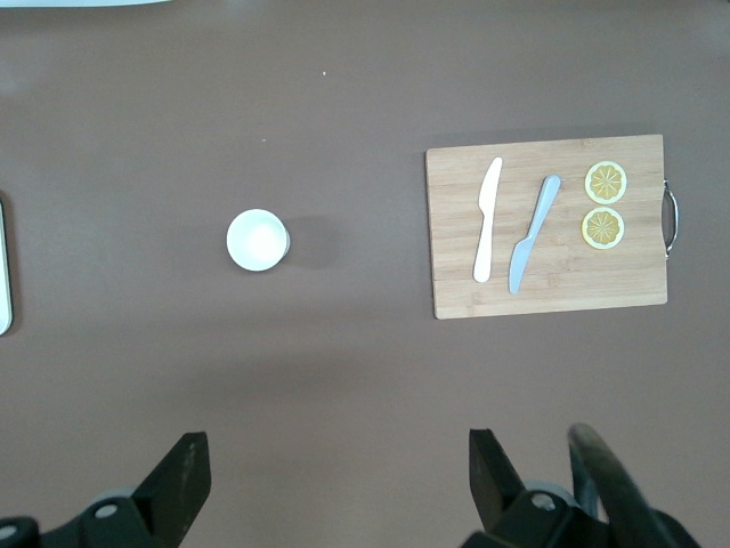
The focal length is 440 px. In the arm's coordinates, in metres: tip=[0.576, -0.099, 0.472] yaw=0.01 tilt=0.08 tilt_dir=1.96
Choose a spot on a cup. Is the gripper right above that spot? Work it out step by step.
Cup: at (257, 240)
Going straight down, the gripper lands at: (367, 302)
Offset right in the picture ≈ -0.138 m
Offset up in the picture ≈ 0.088 m
Picture right, in the arm's axes = (cos(yaw), sin(yaw)) = (cos(0.01), sin(0.01)) = (1.000, 0.010)
Picture up, in the arm's axes = (-sin(yaw), cos(yaw)) = (-0.010, 1.000)
Move = offset right · picture right + offset up · picture up = -0.138 · (1.000, 0.010) + 0.088 · (-0.010, 1.000) = (-0.139, 0.087) m
Goal = tip + move = (0.576, -0.099) + (-0.139, 0.087) = (0.437, -0.012) m
Length of the move = √((-0.139)² + 0.087²) = 0.164 m
Lined up (within 0.02 m)? 0.164 ≥ 0.02, so no
